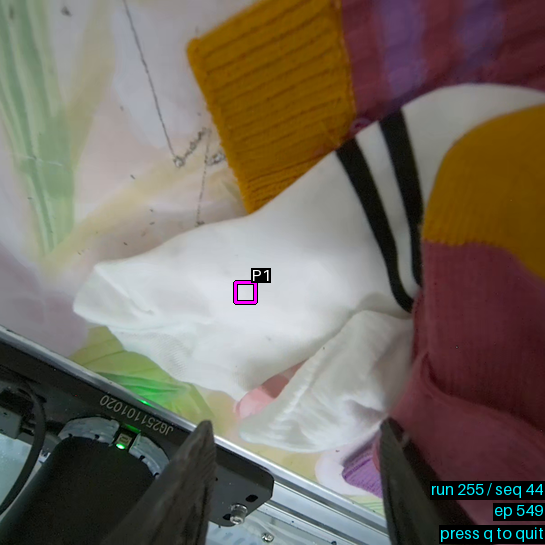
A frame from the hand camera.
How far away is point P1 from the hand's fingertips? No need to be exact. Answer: 6 cm
